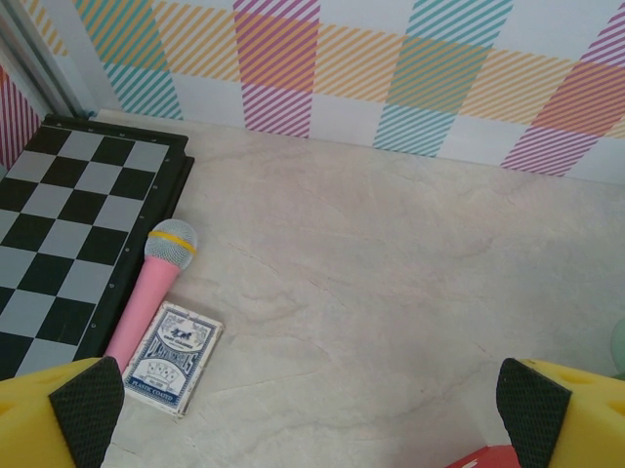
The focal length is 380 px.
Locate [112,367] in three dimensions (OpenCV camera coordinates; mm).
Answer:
(-46, 31, 91)

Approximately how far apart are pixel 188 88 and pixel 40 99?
19.9cm

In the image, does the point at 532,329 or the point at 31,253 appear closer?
the point at 31,253

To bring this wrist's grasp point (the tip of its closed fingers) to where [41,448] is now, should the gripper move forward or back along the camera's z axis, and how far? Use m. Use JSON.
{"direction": "back", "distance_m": 0.026}

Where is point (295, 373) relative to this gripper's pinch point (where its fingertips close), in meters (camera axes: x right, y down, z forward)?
(-0.012, 0.101, 0.284)

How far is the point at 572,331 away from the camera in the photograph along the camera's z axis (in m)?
0.414

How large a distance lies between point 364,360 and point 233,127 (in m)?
0.349

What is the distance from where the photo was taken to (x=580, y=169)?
503mm

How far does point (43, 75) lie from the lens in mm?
472

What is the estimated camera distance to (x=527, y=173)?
0.521 m

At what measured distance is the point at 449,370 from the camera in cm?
38.7

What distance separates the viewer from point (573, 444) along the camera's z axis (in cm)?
7.0

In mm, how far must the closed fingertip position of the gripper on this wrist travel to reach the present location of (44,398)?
54

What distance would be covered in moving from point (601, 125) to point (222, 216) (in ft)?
1.496

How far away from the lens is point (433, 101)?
44.8 centimetres

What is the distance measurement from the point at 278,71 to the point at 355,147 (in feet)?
0.482

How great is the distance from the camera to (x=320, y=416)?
359mm

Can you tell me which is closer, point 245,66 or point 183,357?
point 183,357

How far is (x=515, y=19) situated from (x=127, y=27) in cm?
40.0

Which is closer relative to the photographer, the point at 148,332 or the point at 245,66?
the point at 148,332

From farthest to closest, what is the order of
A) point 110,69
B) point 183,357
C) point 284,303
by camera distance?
1. point 110,69
2. point 284,303
3. point 183,357

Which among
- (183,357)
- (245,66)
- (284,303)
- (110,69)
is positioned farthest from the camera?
(110,69)

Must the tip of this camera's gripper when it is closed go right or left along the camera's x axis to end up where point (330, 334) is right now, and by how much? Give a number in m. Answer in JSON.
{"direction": "right", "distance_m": 0.024}

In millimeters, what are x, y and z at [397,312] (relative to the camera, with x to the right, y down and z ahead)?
(98, 83, 414)

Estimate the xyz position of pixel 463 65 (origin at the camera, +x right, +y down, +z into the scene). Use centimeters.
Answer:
(16.6, -18.0, 40.3)

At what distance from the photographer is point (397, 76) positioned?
0.425 m

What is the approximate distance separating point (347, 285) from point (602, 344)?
0.281 metres
